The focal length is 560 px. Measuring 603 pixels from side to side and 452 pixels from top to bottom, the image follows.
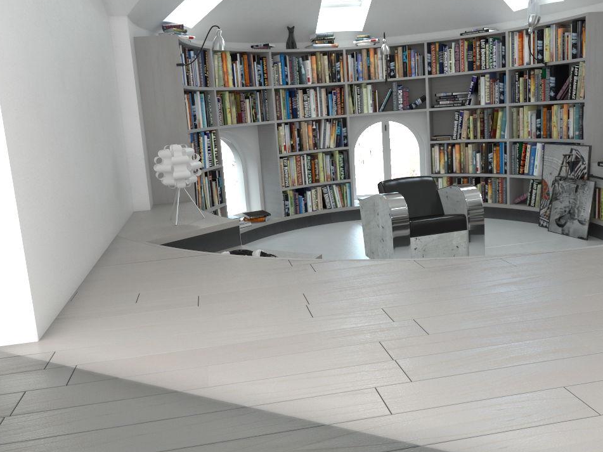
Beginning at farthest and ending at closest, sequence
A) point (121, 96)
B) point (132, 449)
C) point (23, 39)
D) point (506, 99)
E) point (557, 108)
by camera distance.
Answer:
point (506, 99), point (557, 108), point (121, 96), point (23, 39), point (132, 449)

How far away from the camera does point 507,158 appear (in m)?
6.14

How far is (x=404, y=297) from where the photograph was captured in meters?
2.05

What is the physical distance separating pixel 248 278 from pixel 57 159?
37.2 inches

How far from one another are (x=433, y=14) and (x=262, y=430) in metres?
6.04

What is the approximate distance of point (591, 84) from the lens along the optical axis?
16.9 ft

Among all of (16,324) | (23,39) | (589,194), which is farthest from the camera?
(589,194)

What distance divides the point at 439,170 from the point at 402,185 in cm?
183

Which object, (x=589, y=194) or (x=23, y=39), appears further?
(x=589, y=194)

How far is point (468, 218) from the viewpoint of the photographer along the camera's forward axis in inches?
181

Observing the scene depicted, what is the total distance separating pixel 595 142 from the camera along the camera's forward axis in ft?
17.3

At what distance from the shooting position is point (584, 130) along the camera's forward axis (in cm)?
526

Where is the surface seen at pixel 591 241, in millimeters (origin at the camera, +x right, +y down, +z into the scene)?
(2652, 144, 5157)

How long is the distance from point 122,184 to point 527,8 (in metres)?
4.43

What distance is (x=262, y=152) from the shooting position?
6.52m

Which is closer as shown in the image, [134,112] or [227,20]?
[134,112]

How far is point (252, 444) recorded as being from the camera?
123cm

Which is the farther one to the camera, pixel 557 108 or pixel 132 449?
pixel 557 108

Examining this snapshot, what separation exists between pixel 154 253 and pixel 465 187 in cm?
276

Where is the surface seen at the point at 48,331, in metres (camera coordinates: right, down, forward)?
(-0.88, 0.37, 1.97)

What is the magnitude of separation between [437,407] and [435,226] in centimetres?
334

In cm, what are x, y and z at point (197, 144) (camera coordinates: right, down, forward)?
(-96, -75, 518)

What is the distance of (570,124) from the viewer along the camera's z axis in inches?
216
